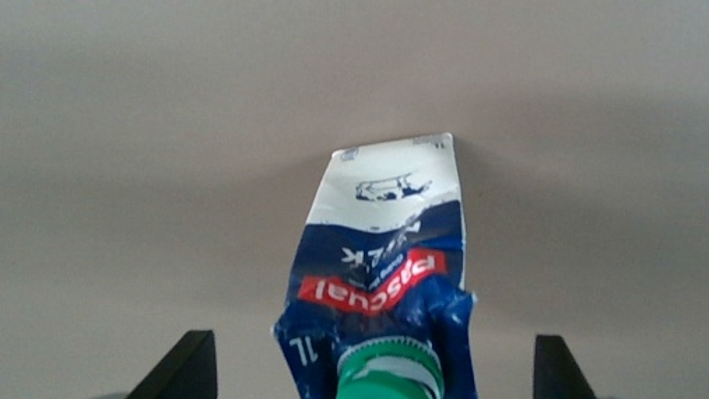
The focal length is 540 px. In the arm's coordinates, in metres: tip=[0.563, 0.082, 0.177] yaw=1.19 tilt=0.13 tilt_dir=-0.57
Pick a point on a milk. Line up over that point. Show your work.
Milk: pixel (386, 248)
Going straight down, the gripper lands at: (380, 347)
Offset right in the picture ~ -0.001 m
Offset up in the picture ~ 0.010 m
Picture right, in the arm's axes = (cos(yaw), sin(yaw)) = (cos(1.19), sin(1.19)) = (0.372, 0.928)
Picture up, in the arm's axes = (-sin(yaw), cos(yaw)) = (-0.928, 0.372)
Move = offset right * picture right + offset up * picture up = -0.001 * (0.372, 0.928) + 0.010 * (-0.928, 0.372) = (-0.010, 0.003) m
Target = tip + move = (0.563, 0.082) + (-0.010, 0.003) = (0.553, 0.085) m
Length of the move = sqrt((-0.010)**2 + 0.003**2) = 0.010 m
Already lined up (within 0.02 m)? 0.010 < 0.02, so yes
